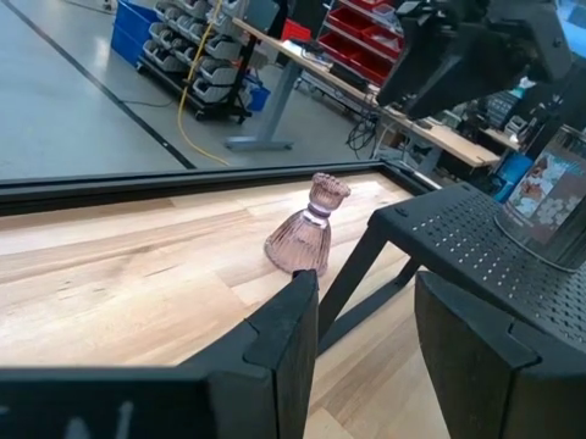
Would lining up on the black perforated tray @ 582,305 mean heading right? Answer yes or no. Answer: yes
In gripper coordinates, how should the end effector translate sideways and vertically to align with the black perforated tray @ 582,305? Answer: right by 0.150 meters; down by 0.080 meters
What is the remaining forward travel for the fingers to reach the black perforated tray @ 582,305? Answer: 0.123 meters
